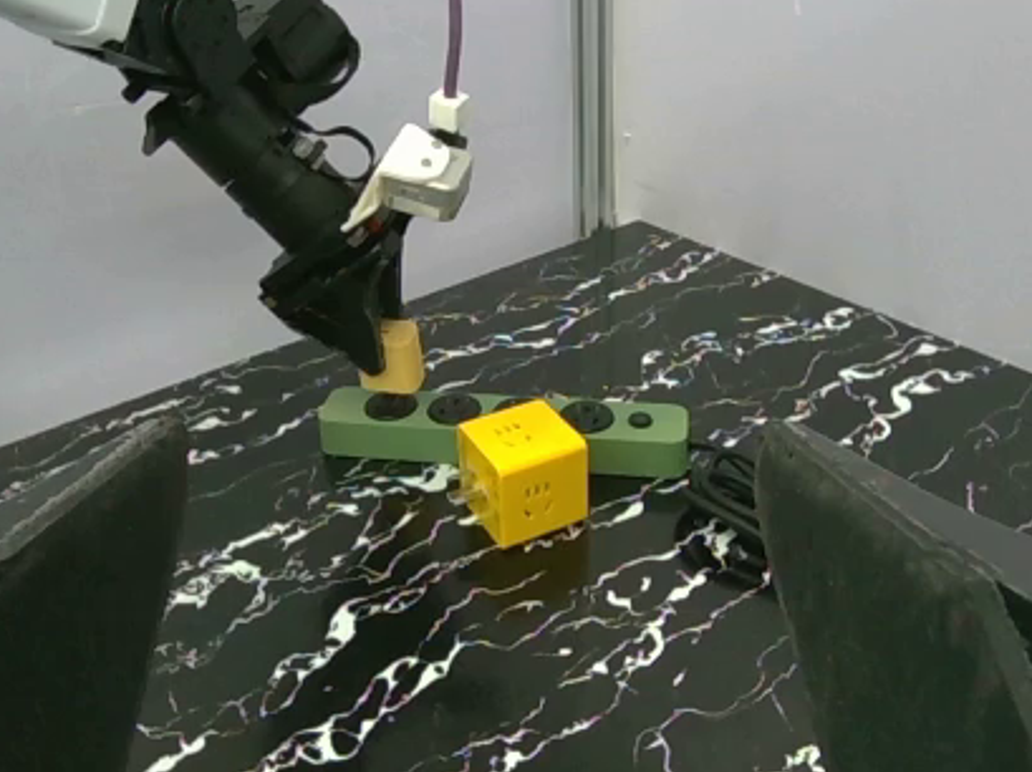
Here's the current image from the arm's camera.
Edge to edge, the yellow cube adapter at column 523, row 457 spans 7.8 centimetres.
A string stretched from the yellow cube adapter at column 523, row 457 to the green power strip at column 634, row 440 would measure 9.6 centimetres.
